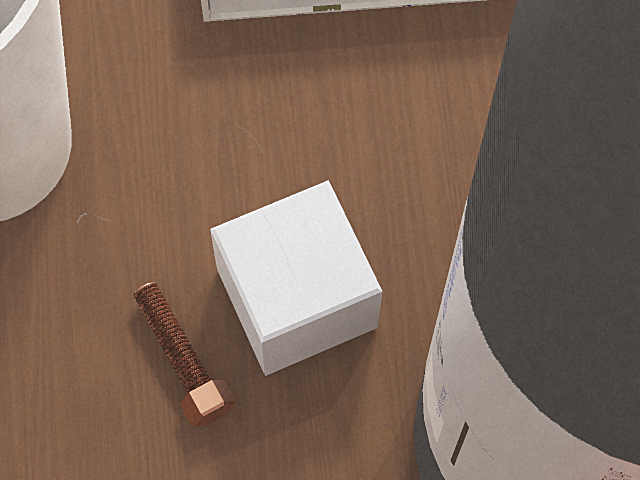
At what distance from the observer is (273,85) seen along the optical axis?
49.2 centimetres

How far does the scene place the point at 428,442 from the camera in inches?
16.35

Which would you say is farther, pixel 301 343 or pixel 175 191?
pixel 175 191

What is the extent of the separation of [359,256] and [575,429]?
0.493ft

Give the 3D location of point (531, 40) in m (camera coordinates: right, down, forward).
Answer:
(0.031, -0.029, 0.232)

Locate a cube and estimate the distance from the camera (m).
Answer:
(297,277), 0.433 m

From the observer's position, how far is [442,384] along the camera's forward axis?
0.367 meters

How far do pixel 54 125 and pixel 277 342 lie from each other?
8.7 centimetres

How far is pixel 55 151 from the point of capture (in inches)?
18.08

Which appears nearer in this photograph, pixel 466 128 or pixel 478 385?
pixel 478 385

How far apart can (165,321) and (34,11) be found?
114mm

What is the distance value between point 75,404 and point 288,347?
0.065 m

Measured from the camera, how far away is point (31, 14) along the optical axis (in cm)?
37.4

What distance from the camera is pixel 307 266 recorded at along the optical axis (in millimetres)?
434

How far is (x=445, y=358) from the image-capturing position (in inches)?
13.92

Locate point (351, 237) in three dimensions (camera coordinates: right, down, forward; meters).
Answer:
(0.009, -0.001, 0.437)

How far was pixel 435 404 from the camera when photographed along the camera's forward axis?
0.386 metres

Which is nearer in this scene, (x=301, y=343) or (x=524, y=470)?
(x=524, y=470)
